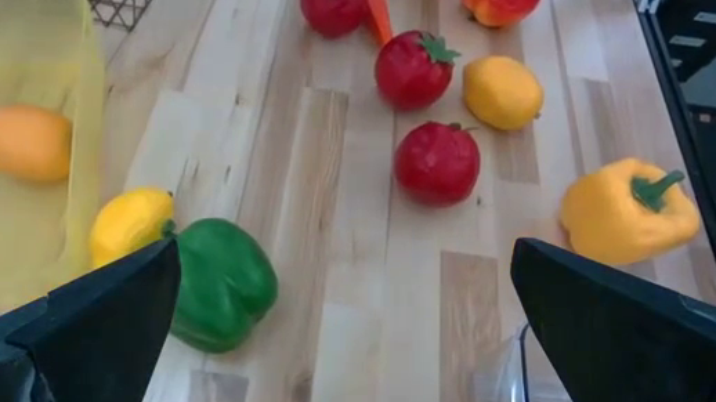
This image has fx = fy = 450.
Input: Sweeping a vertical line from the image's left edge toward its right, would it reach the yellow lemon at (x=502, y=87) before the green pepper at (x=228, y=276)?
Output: No.
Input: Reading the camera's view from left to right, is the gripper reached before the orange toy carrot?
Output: Yes.
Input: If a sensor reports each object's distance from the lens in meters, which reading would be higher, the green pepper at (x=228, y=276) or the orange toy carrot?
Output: The orange toy carrot.
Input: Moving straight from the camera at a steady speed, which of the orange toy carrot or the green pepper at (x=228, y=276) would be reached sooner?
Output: The green pepper.
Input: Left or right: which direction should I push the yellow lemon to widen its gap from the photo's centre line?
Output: Right.
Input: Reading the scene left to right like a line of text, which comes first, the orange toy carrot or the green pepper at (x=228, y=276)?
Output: The green pepper.
